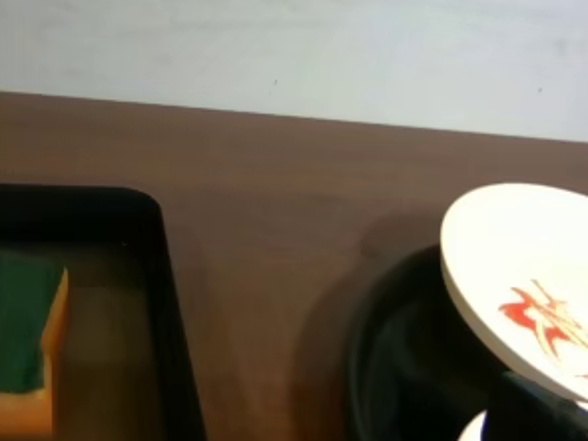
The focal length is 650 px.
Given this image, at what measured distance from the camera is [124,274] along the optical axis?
14.96 inches

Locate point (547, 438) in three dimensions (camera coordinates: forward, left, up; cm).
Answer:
(8.9, -3.1, -2.7)

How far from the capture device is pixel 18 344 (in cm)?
27.7

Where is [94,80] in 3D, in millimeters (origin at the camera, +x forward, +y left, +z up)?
(581, 187, 131)

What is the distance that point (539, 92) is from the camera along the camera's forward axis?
693mm

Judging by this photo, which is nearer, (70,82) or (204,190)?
(204,190)

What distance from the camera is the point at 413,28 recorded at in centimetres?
62.6

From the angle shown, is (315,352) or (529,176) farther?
(529,176)

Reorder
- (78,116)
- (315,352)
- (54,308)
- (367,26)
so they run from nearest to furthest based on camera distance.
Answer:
1. (54,308)
2. (315,352)
3. (78,116)
4. (367,26)

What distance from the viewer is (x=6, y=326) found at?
283 mm

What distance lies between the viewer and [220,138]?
1.882ft

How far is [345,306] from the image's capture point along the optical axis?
408mm

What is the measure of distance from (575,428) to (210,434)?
0.794 ft

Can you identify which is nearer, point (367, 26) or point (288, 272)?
point (288, 272)

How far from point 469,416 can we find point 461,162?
0.324m

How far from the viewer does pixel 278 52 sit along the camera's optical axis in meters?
0.607

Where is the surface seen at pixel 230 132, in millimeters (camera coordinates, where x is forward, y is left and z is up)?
(586, 59, 80)

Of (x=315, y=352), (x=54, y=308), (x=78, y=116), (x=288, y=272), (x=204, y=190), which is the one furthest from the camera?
(x=78, y=116)

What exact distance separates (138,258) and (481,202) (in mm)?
229

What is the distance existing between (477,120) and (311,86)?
0.178 m

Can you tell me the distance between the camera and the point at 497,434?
0.102 metres

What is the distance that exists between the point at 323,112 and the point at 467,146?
0.462 feet

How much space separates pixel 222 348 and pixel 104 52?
1.110 feet
